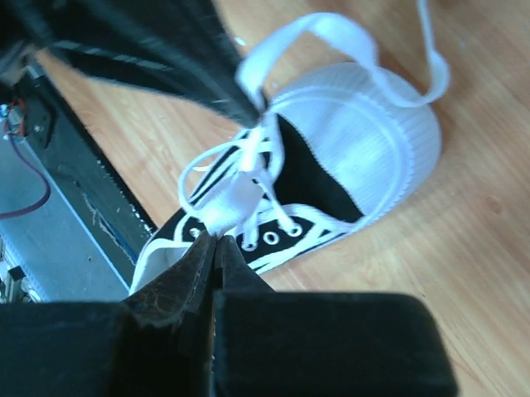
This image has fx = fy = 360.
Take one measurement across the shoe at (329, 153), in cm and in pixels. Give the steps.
Real size ≈ 23.9 cm
Opposite edges: (134, 276), (448, 80)
Size in pixels = √((448 - 134)² + (276 - 80)²) = 370 px
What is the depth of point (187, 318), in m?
0.064
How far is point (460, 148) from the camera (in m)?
0.179
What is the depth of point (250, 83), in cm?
13.2
